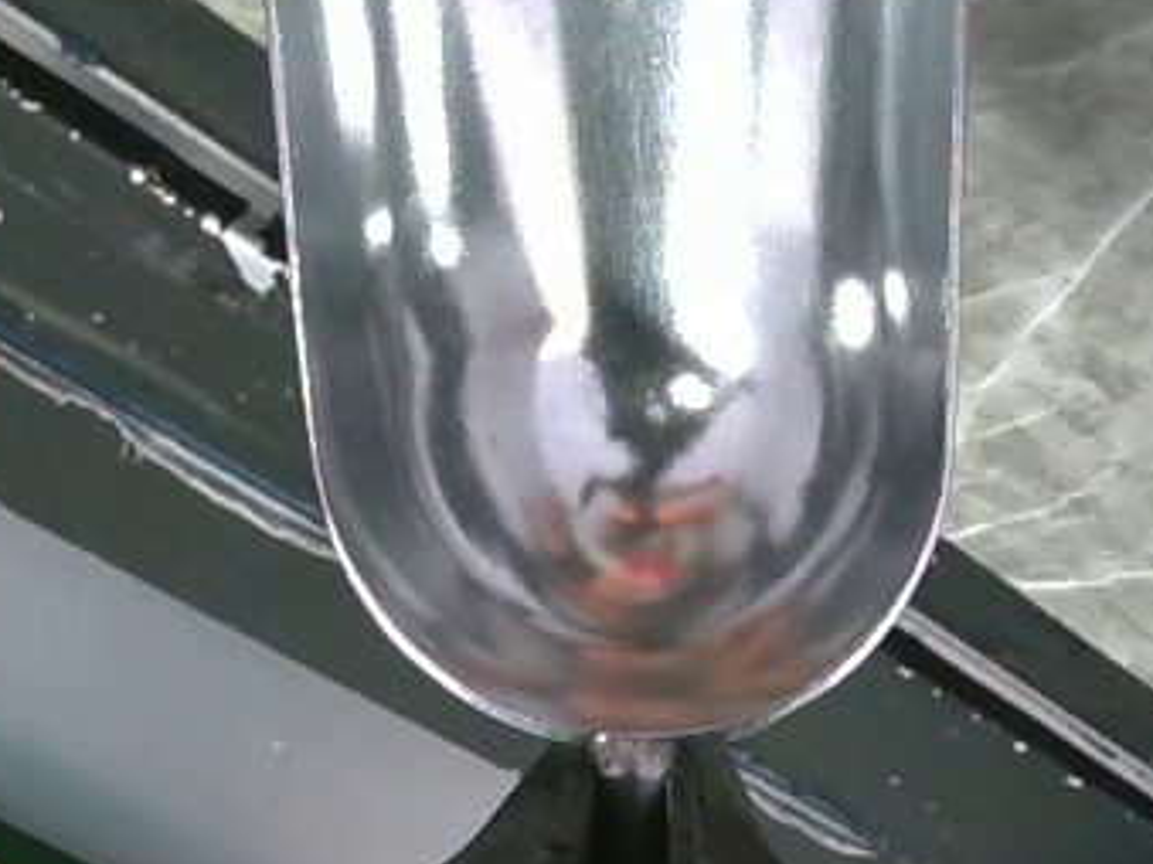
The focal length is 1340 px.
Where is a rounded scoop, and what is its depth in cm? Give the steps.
Position in the image: (617, 45)
Edge pixels: (297, 261), (954, 261)
Apparent span = 954 - 297 = 657 px
Real span ≈ 5.9 cm
Distance from the camera = focal length · real span / apparent span = 1340 · 5.9 / 657 = 12.0 cm
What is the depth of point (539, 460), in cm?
12.1
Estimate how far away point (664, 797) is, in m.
0.124
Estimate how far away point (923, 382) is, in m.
0.124
